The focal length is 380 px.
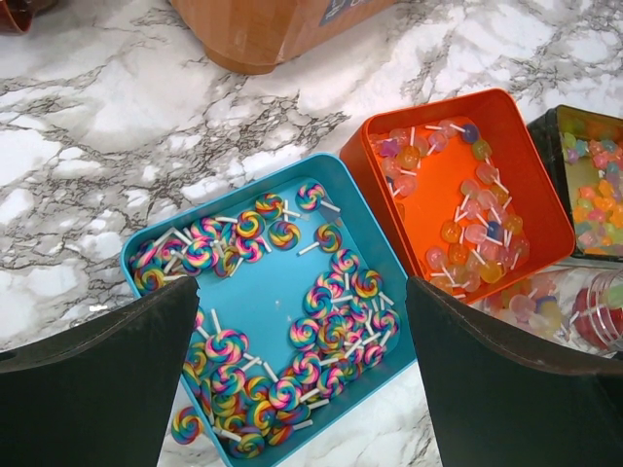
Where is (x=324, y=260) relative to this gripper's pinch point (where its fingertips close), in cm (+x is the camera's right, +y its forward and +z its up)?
(1.6, 19.8, -0.1)

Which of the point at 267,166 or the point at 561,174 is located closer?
the point at 267,166

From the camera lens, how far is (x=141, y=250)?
28.5 centimetres

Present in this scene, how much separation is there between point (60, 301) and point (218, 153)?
17.2 cm

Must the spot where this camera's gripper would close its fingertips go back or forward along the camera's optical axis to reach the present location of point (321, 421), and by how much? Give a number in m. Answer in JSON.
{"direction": "forward", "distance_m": 0.129}

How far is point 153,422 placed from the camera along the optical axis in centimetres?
11.1

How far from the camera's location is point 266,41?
31.3 cm

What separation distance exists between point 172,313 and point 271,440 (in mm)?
201

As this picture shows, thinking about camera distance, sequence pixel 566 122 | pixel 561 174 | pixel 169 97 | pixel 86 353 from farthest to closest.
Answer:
pixel 566 122, pixel 561 174, pixel 169 97, pixel 86 353

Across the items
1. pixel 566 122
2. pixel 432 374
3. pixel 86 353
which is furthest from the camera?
pixel 566 122

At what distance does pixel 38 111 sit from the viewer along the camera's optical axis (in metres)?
0.306

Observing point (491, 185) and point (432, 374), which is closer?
point (432, 374)

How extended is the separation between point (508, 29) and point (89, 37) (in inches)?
19.42

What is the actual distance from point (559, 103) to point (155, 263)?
0.526 metres

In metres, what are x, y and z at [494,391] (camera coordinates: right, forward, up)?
(0.037, 0.077, -0.031)

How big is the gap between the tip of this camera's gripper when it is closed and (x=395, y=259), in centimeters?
17.5

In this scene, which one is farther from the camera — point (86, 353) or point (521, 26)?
point (521, 26)

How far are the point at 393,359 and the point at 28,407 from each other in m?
0.291

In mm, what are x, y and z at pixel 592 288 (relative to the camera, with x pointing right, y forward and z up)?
(323, 438, -58)

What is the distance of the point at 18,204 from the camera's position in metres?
0.287

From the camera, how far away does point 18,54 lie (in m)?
0.311

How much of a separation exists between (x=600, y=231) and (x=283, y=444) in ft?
1.419

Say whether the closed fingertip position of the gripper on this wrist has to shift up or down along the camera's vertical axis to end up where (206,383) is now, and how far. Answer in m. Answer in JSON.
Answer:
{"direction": "down", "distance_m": 0.086}

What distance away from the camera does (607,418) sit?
0.051 m

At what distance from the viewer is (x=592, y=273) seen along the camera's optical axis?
1.457ft

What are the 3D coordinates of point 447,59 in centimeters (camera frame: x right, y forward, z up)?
(15.9, 45.2, 21.3)

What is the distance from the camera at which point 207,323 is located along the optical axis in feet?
1.005
